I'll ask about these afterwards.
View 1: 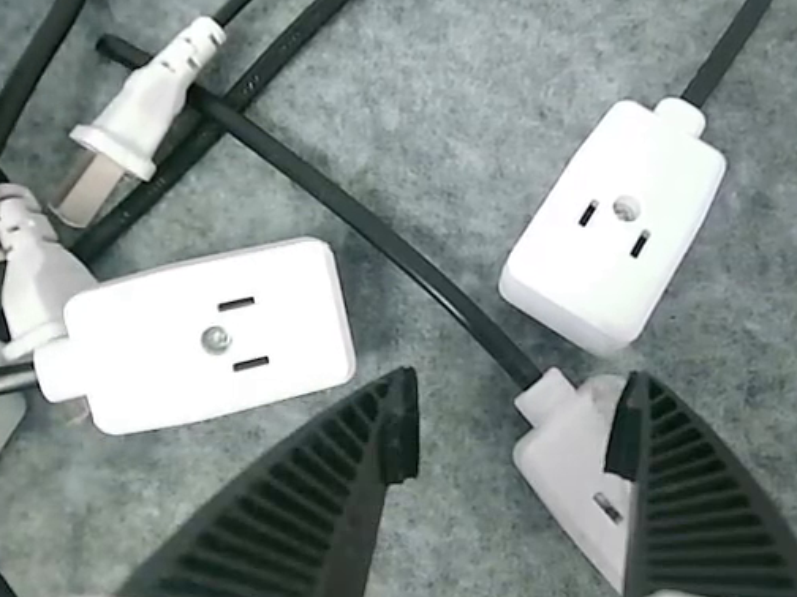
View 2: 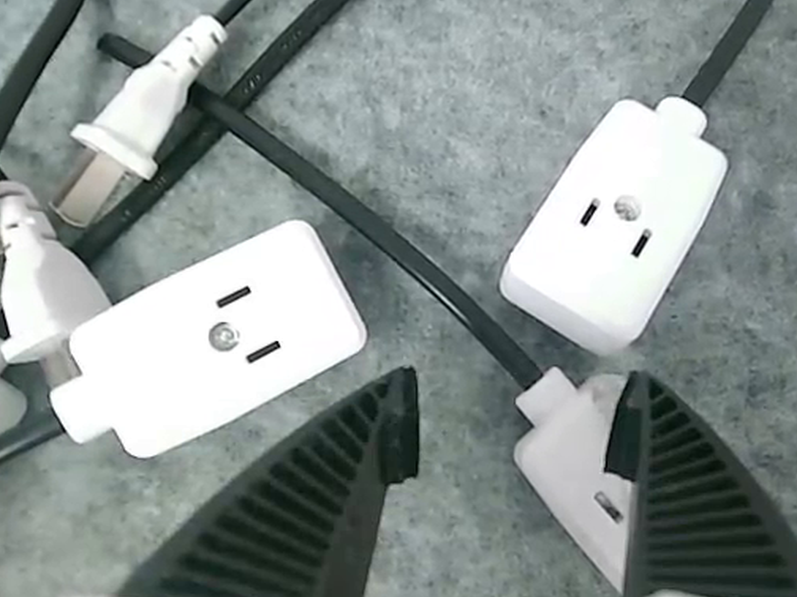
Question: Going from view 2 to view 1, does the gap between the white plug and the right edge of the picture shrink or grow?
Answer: shrink

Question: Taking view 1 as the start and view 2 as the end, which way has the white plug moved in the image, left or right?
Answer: left

